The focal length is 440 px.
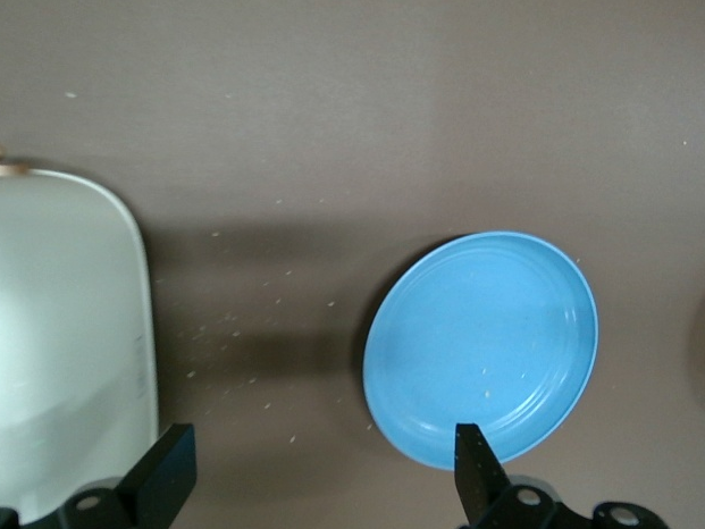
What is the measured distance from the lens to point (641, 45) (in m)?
0.340

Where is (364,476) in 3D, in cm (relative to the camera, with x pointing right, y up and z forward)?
(1.0, -18.0, 37.2)

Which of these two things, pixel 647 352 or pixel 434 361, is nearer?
pixel 434 361

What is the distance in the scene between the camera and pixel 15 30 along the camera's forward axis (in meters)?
0.258

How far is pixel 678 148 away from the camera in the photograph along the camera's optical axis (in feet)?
1.201

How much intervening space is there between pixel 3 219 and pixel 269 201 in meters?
0.165

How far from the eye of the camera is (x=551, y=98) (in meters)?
0.334

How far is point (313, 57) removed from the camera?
0.294m

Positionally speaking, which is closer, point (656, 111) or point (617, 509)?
point (617, 509)

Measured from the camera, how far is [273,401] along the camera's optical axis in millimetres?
340

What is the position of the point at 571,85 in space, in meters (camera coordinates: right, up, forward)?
(0.168, 0.137, 0.335)

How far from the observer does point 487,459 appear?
12.3cm

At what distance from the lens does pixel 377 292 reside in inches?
13.33

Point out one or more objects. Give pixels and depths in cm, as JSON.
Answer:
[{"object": "toaster", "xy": [56, 328], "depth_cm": 16.9}, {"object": "blue plate", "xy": [481, 342], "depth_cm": 36.2}]

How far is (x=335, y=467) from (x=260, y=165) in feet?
0.819

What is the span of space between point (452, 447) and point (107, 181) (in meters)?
0.331

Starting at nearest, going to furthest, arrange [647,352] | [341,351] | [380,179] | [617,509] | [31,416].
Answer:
1. [617,509]
2. [31,416]
3. [380,179]
4. [341,351]
5. [647,352]

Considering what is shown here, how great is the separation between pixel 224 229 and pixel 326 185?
78 mm
